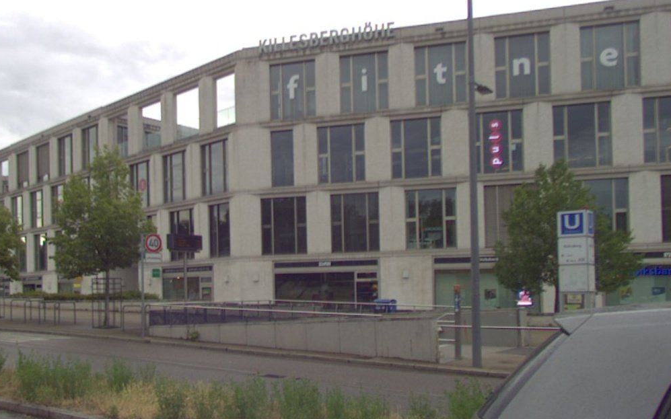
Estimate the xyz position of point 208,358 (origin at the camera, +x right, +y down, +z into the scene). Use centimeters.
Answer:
(-309, 354, 1608)

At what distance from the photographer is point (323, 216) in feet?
131

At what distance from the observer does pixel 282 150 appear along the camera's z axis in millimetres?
44006

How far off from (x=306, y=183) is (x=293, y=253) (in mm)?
4065

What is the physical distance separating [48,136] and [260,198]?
27631 mm

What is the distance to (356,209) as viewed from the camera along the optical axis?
4005cm

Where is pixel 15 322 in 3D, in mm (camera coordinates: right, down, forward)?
(-13582, 4628, 26679)

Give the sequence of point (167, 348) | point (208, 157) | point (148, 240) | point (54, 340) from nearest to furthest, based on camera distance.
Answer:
1. point (167, 348)
2. point (54, 340)
3. point (148, 240)
4. point (208, 157)

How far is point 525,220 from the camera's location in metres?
28.6

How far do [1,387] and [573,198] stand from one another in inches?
998

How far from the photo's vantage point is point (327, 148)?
4051 cm

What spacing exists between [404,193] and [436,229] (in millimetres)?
2666

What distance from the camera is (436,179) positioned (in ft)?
130

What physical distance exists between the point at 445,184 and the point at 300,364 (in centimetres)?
2522

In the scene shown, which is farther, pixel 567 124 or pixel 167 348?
pixel 567 124

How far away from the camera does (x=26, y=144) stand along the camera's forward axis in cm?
6024

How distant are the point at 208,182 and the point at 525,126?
1877cm

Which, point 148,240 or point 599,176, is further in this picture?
point 599,176

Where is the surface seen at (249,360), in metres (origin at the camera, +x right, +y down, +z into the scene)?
(-2.07, 3.55, 16.01)

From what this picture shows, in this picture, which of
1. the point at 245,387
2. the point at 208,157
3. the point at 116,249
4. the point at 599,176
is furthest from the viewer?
the point at 208,157

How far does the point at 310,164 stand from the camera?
132 ft

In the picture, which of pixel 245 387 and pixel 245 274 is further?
pixel 245 274

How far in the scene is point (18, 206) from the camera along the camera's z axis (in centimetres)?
6194
